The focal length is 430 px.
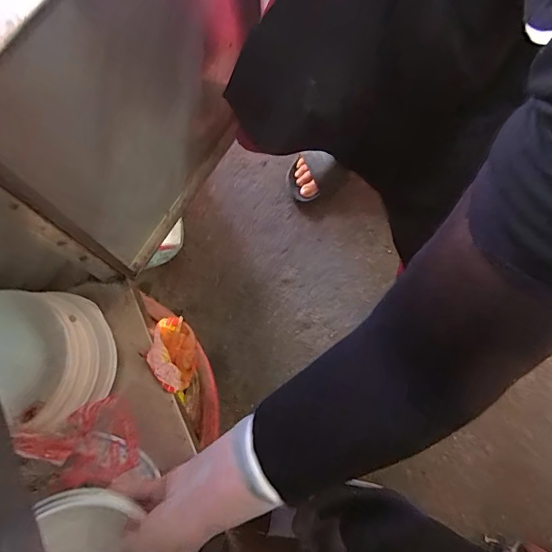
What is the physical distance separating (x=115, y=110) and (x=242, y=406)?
1.734 feet

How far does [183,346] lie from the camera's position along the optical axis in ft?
2.181

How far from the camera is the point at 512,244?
182 mm

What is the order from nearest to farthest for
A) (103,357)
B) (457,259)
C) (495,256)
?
(495,256) < (457,259) < (103,357)

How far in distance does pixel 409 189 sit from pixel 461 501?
1.851ft

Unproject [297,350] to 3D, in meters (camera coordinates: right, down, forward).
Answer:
(0.039, 0.136, 0.790)

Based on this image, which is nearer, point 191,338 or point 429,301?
point 429,301

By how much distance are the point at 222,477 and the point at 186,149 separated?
45.7 cm

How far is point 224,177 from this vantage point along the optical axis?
869mm

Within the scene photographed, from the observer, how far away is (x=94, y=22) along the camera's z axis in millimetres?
361

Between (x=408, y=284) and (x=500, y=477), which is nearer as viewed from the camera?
(x=408, y=284)

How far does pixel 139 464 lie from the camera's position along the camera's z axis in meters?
0.453

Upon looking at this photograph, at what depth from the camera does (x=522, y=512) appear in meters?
0.737

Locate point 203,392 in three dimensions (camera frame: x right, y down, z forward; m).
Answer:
(-0.117, 0.188, 0.692)

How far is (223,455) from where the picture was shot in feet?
1.160

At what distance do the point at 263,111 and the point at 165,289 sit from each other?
0.414m

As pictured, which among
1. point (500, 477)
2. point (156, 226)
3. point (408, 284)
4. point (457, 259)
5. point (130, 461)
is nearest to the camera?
point (457, 259)

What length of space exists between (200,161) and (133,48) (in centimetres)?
25.6

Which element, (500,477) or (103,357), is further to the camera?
(500,477)

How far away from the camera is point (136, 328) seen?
0.643 meters

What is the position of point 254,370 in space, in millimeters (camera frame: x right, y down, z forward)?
(-38, 172, 783)

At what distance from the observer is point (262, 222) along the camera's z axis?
0.853 meters

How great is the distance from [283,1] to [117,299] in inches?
17.73
